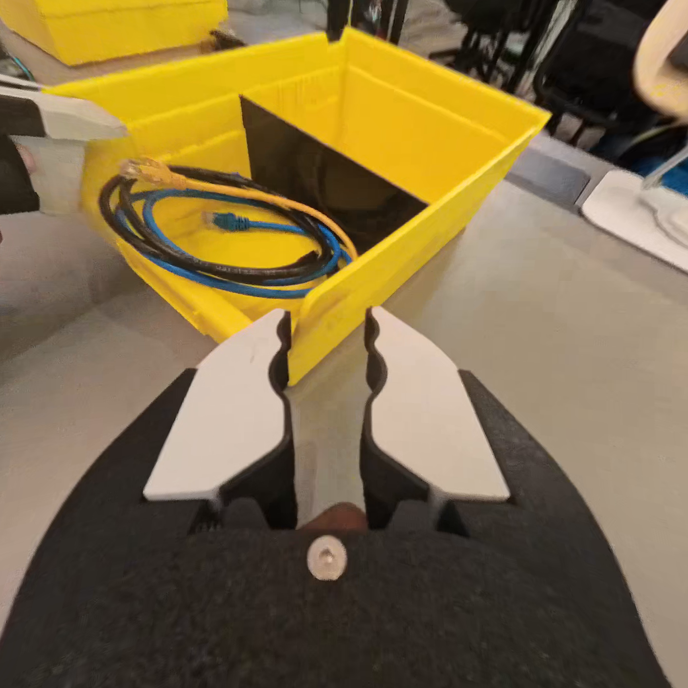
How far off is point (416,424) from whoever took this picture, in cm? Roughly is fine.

8 cm.

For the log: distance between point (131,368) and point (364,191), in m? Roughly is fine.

0.20 m.

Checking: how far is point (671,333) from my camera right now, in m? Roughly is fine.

0.30 m.

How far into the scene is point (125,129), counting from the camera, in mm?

184 mm.

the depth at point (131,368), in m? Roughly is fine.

0.20 m.

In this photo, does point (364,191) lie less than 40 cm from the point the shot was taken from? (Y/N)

Y.

